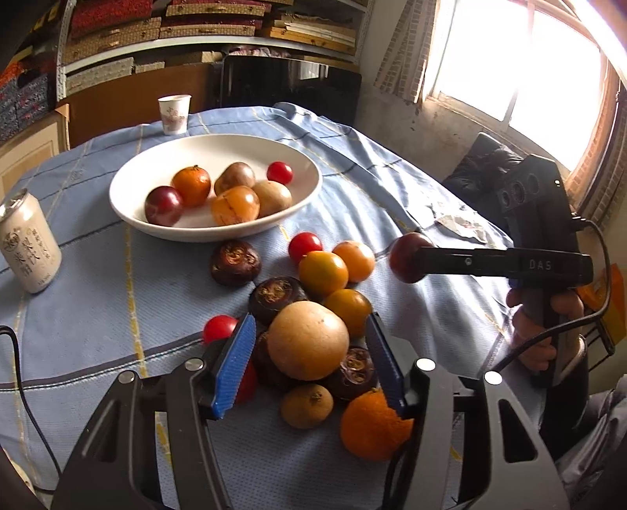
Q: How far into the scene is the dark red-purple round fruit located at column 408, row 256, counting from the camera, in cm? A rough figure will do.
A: That's 17 cm.
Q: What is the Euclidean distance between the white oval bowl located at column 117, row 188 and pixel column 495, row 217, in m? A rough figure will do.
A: It's about 1.38 m.
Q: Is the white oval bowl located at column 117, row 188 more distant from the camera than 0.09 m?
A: yep
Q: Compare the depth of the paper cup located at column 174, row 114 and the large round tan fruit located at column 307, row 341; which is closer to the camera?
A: Closer: the large round tan fruit
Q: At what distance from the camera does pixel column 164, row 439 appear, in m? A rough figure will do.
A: Close to 0.09 m.
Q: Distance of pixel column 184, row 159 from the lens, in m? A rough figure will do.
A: The camera is 0.30 m from pixel column 184, row 159.
